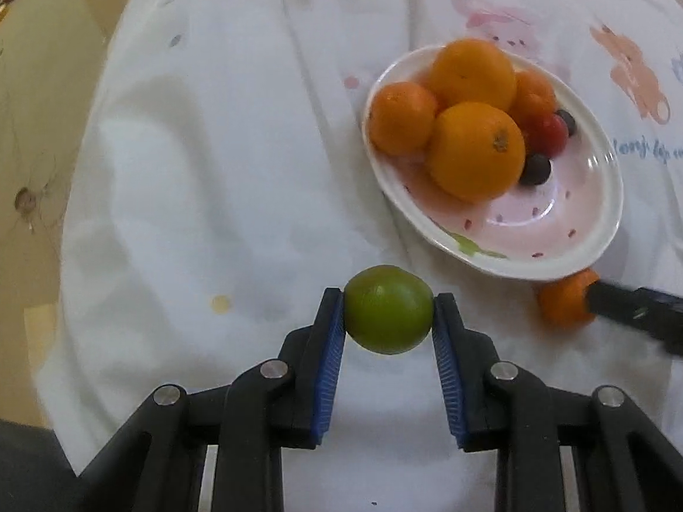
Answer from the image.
To push the small orange at (474,161) out of the shot without it ever being centred, should the camera turn right or left?
left

Measuring distance in pixels from the image's bottom edge, which of the red fruit at (546,132) or the round green fruit at (390,306) is closer?
the round green fruit

When swapping the round green fruit at (390,306) and the red fruit at (546,132), which object travels toward the right of the frame: the round green fruit at (390,306) or the red fruit at (546,132)?
the round green fruit

